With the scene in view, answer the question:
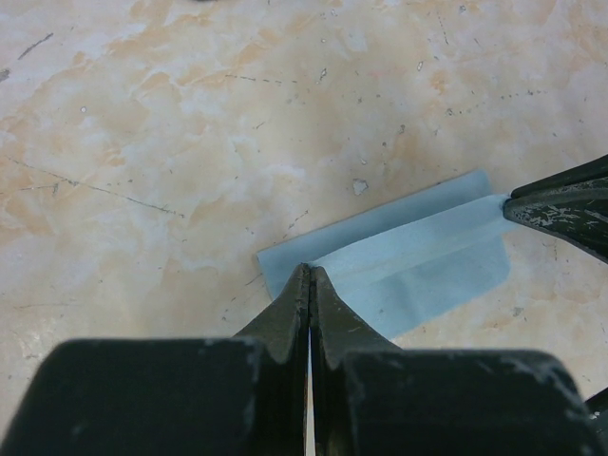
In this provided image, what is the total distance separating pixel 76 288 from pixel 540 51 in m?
0.30

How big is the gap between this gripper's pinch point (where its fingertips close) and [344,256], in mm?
27

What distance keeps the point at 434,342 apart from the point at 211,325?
11.8cm

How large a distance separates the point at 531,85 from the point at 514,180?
2.62 inches

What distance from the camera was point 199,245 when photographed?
0.584ft

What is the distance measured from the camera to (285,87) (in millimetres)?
198

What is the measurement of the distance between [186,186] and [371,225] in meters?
0.10

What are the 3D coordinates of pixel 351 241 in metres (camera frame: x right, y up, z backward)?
(0.023, -0.007, -0.195)

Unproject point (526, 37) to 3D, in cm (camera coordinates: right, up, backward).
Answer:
(14.2, 12.5, -23.9)

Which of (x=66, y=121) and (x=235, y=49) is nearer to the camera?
(x=66, y=121)

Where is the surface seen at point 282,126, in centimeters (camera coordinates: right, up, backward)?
(-1.4, 5.3, -19.5)

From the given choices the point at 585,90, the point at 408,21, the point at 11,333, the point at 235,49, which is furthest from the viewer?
the point at 585,90

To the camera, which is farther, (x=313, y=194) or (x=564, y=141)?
(x=564, y=141)

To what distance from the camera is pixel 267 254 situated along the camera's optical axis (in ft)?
0.60

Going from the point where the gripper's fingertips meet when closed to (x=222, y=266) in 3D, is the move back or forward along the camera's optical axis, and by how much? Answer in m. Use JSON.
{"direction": "forward", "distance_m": 0.030}

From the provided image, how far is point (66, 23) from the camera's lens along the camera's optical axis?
17.7 cm

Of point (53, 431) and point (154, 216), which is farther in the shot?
point (154, 216)

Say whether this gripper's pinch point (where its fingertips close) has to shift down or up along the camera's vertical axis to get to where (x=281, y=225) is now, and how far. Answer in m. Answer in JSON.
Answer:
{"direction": "up", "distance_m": 0.021}

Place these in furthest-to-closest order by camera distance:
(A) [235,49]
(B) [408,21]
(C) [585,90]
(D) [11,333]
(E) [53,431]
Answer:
(C) [585,90] → (B) [408,21] → (A) [235,49] → (D) [11,333] → (E) [53,431]

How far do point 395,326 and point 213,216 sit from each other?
109 mm

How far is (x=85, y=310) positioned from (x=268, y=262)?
0.08 metres

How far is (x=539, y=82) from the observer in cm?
23.7

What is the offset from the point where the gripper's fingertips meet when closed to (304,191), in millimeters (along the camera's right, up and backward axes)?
(-3, 38, -44)

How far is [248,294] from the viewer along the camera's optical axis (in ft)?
0.59

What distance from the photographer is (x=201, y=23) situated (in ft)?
0.63

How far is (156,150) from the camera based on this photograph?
17.9 cm

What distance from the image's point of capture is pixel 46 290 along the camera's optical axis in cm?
16.1
